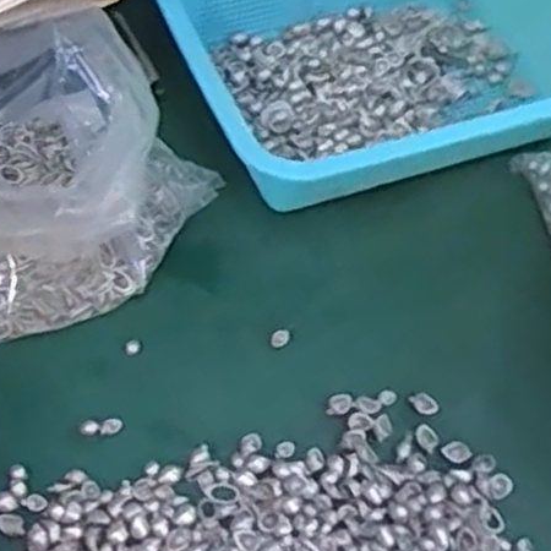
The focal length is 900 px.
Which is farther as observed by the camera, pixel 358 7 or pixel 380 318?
pixel 358 7

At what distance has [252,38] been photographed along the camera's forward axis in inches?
24.21

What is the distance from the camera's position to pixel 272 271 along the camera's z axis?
523 millimetres

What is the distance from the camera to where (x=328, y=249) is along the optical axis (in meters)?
0.538

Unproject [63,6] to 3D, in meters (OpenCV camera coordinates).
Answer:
(-0.118, -0.149, 0.495)

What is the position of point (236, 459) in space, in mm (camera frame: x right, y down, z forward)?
(-19, 92, 452)

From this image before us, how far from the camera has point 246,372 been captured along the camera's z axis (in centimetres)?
48.3

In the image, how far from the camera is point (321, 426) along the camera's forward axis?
469 mm

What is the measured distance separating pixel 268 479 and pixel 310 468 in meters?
0.022

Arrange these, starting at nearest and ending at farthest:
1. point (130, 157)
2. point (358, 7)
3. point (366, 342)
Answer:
point (130, 157), point (366, 342), point (358, 7)

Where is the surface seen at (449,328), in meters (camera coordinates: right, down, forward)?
(0.098, 0.030, 0.514)

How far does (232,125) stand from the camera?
1.618ft

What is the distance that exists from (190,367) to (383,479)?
0.379ft

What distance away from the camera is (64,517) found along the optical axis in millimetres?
424

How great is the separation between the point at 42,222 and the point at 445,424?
23.1 cm

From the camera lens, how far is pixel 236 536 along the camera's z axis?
1.401ft

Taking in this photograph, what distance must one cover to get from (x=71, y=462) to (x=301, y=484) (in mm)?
114

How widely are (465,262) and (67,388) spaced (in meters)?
0.243

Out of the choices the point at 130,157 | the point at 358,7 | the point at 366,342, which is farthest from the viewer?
the point at 358,7

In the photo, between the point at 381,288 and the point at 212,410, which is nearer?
the point at 212,410

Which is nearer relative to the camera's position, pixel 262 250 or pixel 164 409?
pixel 164 409

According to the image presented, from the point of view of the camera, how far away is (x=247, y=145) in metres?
0.492

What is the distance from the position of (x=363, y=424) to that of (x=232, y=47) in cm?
27.9
